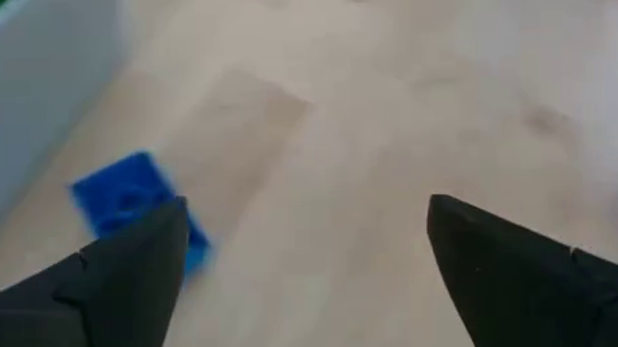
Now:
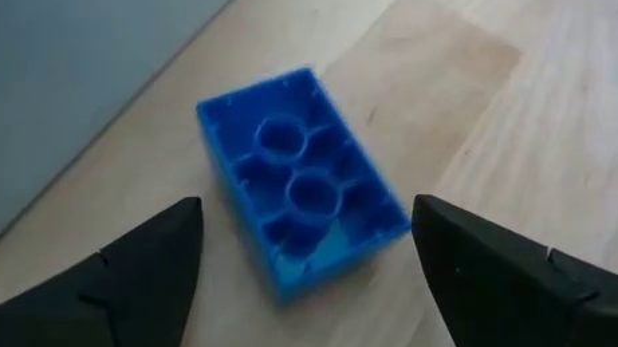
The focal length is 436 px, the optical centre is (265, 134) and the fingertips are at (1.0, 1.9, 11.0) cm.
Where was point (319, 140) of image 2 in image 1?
[157, 197]
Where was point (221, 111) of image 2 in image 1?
[88, 190]
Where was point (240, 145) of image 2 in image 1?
[102, 211]
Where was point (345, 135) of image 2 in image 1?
[171, 194]
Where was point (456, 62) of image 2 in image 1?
[263, 119]
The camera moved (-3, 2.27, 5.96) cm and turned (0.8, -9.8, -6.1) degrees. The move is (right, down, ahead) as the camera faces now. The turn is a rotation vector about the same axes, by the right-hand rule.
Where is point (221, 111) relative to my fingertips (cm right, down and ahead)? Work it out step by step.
Match in image 1: (88, 190)
Lens distortion: small
With the camera's turn undone = (88, 190) rotated by (-0.8, 9.8, 6.1) degrees = (165, 179)
Disparity in y = 179 - 111 = 68 px
Pixels from centre = 179 - 134 = 45 px
Depth = (focal length * move down - pixels from centre * move ahead) / disparity = (436 * 2.27 - 45 * 5.96) / 68 = (989.72 - 268.2) / 68 = 721.52 / 68 = 10.6 cm
Right of the camera = (x - centre x) * depth / focal length = (221 - 265) * 10.6 / 436 = -1.1 cm
Down from the camera = (y - centre y) * depth / focal length = (111 - 134) * 10.6 / 436 = -0.6 cm
From the fingertips = (right, down, depth) - fingertips = (-1.1, -0.6, 10.6) - (1.0, 1.9, 11.0) = (-2.1, -2.5, -0.4) cm
Between the fingers? no
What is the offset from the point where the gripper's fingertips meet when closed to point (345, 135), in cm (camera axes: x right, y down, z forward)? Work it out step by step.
Match in image 1: (171, 194)
Lens distortion: small
With the camera's turn undone = (171, 194) rotated by (-0.8, 9.8, 6.1) degrees = (241, 193)
Disparity in x = 241 - 345 = -104 px
Pixels from centre = 241 - 265 = -24 px
Depth = (focal length * move right - pixels from centre * move ahead) / disparity = (436 * (-3) - (-24) * 5.96) / (-104) = (-1308 - (-143.04)) / (-104) = -1164.96 / (-104) = 11.2 cm
Right of the camera = (x - centre x) * depth / focal length = (345 - 265) * 11.2 / 436 = 2.1 cm
Down from the camera = (y - centre y) * depth / focal length = (135 - 134) * 11.2 / 436 = 0.0 cm
From the fingertips = (right, down, depth) - fingertips = (2.1, 0.0, 11.2) - (1.0, 1.9, 11.0) = (1.1, -1.9, 0.2) cm
Between the fingers? maybe
